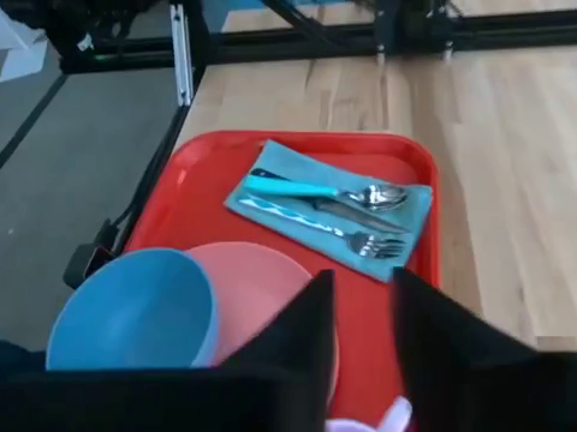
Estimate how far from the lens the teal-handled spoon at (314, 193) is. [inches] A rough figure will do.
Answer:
18 inches
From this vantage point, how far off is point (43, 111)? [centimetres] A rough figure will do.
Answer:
234 centimetres
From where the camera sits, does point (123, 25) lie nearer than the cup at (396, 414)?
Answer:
no
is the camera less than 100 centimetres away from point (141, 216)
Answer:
yes
